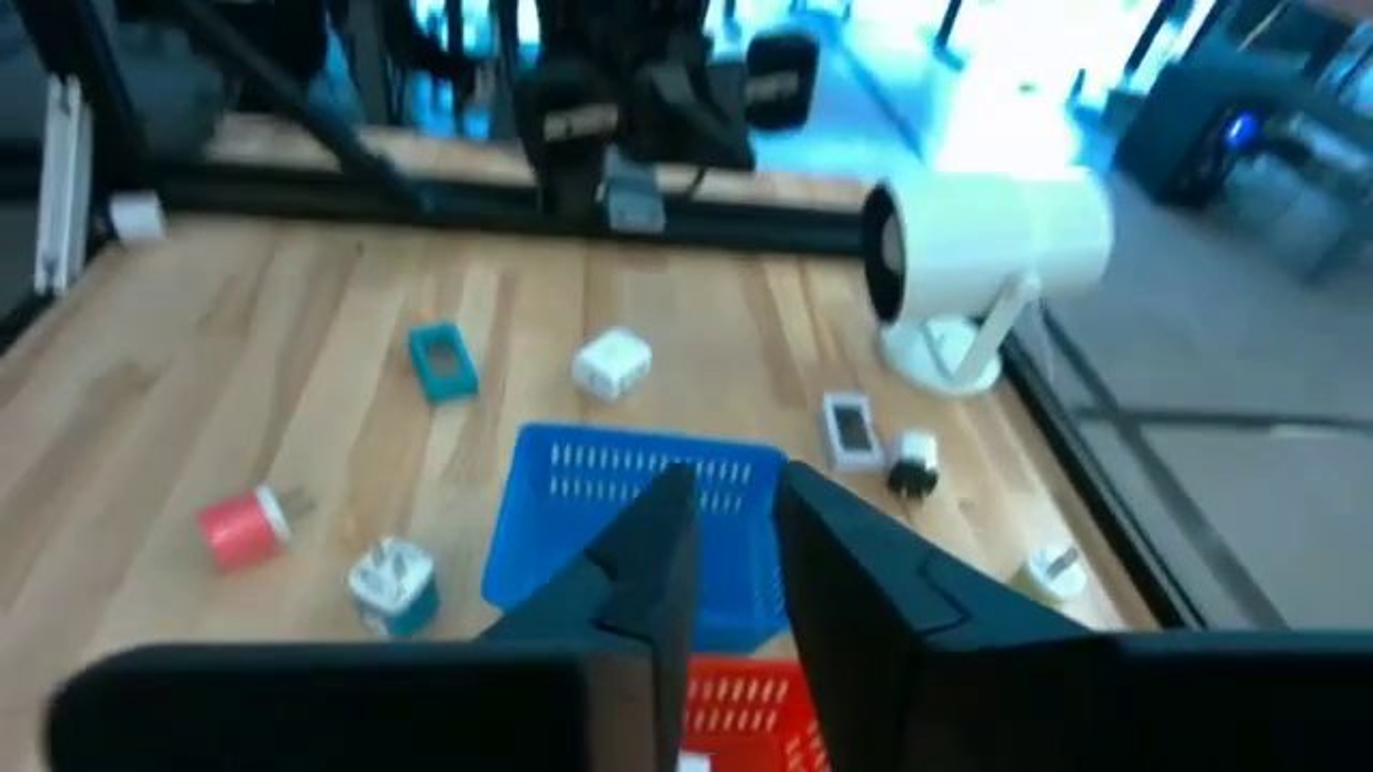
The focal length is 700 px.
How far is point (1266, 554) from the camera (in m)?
1.585
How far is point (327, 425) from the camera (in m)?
0.447
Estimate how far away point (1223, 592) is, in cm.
149.1
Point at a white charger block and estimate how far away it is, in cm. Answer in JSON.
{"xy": [393, 586], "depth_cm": 33.5}
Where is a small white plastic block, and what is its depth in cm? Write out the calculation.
Position in the image: (612, 363)
Endpoints: (585, 389), (638, 336)
Apparent size = √((638 − 585)² + (389 − 336)²) = 75 px
True size ≈ 5.5 cm
Depth = focal length × true size ÷ apparent size = 700 × 5.5 ÷ 75 = 51.3 cm
